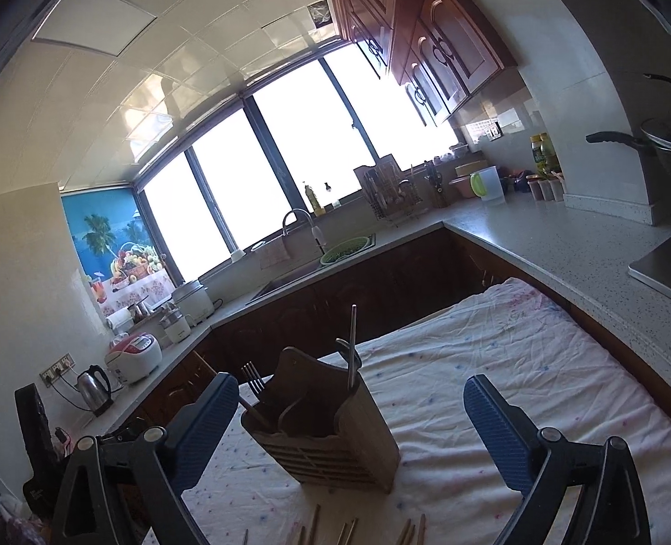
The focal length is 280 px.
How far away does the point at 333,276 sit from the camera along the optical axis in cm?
138.7

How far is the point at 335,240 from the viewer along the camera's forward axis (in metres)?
1.866

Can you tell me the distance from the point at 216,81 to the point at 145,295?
173.0cm

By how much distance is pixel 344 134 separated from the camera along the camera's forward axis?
188.4 cm

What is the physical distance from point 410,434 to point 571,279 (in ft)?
1.172

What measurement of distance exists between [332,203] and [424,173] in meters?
0.664

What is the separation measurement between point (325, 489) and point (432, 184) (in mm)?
1618

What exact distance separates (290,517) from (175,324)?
5.276 ft

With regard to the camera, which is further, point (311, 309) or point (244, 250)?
point (244, 250)

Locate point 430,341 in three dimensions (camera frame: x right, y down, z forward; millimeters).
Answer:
(179, 129, 496)

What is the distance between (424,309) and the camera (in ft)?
4.467

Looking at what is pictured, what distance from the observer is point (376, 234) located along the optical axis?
1.706 metres

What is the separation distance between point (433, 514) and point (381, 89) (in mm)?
2251

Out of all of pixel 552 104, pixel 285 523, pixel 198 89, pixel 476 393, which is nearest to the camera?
pixel 476 393

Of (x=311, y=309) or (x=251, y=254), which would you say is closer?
(x=311, y=309)

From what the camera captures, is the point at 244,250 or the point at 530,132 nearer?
the point at 530,132

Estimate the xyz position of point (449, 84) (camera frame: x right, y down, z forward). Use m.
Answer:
(0.476, -0.831, 0.945)

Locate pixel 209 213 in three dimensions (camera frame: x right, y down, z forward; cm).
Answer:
(-106.2, -51.3, 217.1)

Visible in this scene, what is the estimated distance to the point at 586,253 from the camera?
1.226ft

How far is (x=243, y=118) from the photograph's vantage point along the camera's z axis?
1937mm

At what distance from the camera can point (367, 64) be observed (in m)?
1.562

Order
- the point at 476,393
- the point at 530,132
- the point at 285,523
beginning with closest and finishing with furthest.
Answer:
the point at 476,393
the point at 285,523
the point at 530,132

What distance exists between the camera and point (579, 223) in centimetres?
49.6
